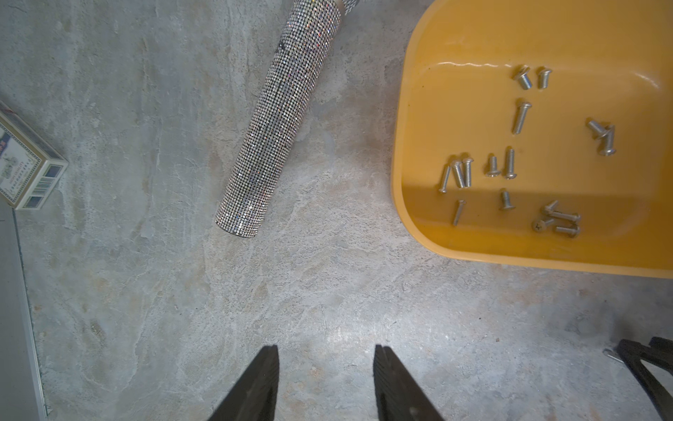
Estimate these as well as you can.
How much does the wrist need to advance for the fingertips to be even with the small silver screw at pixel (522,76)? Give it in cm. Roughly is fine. 16 cm
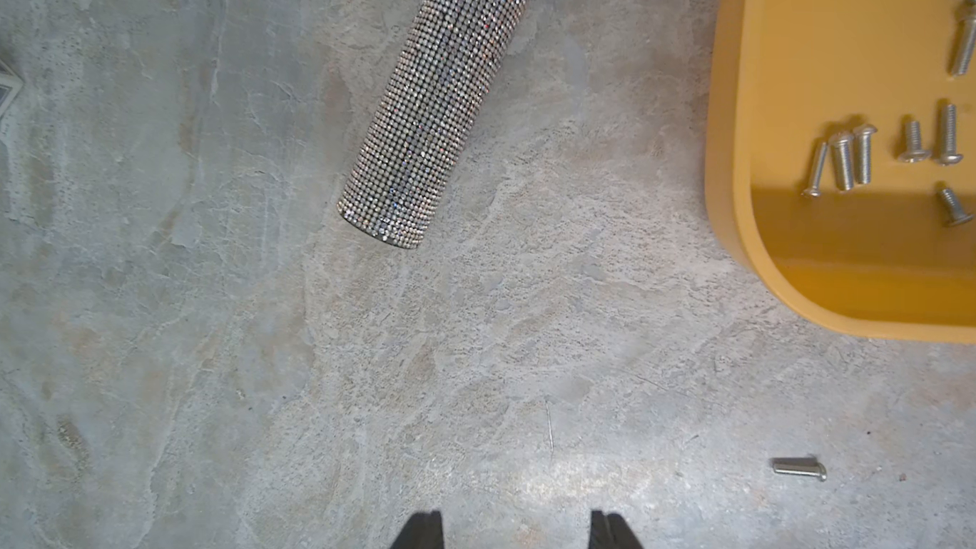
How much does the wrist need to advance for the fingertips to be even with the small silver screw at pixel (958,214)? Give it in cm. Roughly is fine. 13 cm
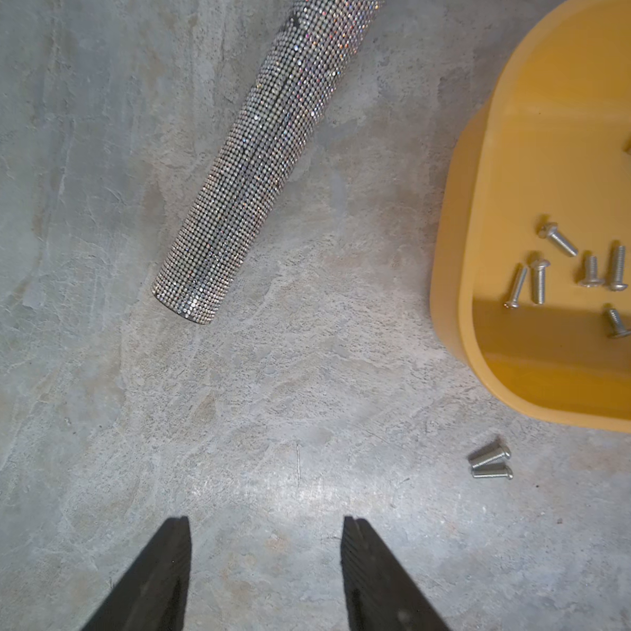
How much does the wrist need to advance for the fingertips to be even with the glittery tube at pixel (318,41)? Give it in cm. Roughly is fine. 14 cm
